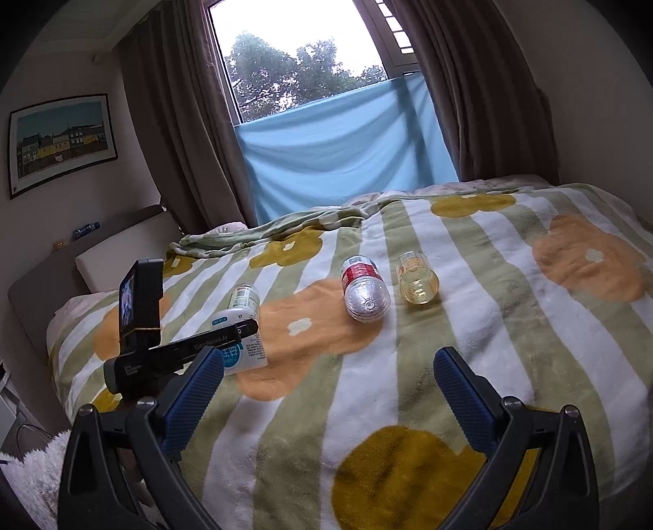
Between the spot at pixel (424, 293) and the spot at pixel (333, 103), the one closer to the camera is the spot at pixel (424, 293).
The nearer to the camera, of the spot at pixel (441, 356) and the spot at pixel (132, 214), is the spot at pixel (441, 356).
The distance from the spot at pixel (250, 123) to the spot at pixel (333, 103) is 45.9cm.
